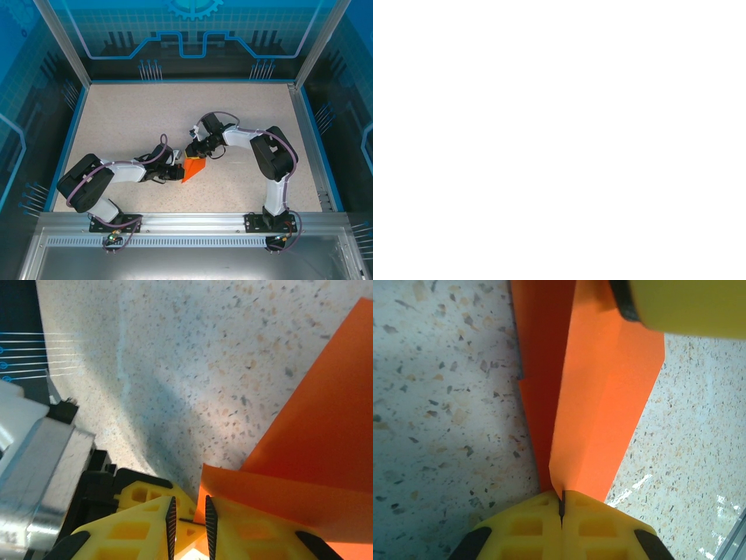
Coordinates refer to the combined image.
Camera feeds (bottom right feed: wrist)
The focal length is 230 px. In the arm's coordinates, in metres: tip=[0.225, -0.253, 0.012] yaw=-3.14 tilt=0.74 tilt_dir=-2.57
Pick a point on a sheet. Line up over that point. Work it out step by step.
Sheet: pixel (597, 402)
Spot straight below the gripper: (556, 499)
Gap right in the picture: about 0.017 m
Gap up in the picture: about 0.041 m
Picture right, in the arm's axes = (cos(yaw), sin(yaw)) = (cos(-3.14), sin(-3.14)) = (-1.000, -0.002)
Picture up, in the arm's axes = (-sin(yaw), cos(yaw)) = (0.002, -1.000)
Move = gap right * picture right + gap up * picture up = 0.017 * (-1.000, -0.002) + 0.041 * (0.002, -1.000) = (-0.017, -0.041) m
New position = tip + move = (0.225, -0.253) + (-0.017, -0.041) = (0.208, -0.294) m
Distance to move = sqrt((-0.017)^2 + (-0.041)^2) = 0.044 m
Lined up to begin with (within 0.02 m)? 0.044 >= 0.02, so no
